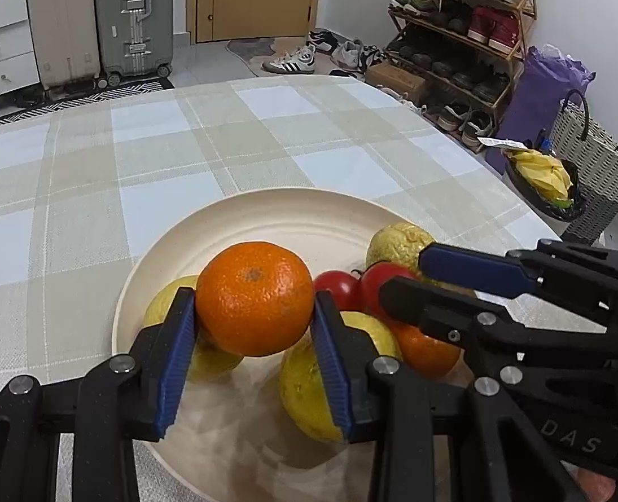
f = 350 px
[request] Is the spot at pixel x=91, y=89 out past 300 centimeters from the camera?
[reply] no
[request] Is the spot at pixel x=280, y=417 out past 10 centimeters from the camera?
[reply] yes
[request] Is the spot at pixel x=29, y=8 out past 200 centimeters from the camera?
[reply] no
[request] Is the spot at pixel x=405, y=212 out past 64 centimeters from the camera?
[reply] no
